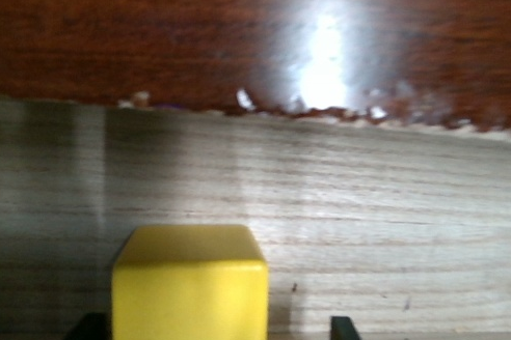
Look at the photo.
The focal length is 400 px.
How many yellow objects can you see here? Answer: Just one.
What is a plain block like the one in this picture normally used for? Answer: A block like this is often used as a toy for stacking and building.
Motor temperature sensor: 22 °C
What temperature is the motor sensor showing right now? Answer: 22 °C
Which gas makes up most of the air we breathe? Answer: Nitrogen.
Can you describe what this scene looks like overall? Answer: A yellow object sits near the bottom of the view, on or above a pale surface with a wood-grain look. Across the top is a glossy reddish-brown surface with a chipped edge and a bright reflection. The picture is a little blurry, and small dark shapes show at the bottom edge.
Check the distance from my fingertips to the yellow block at x=189, y=314. [cm] Number only. Answer: 4.5
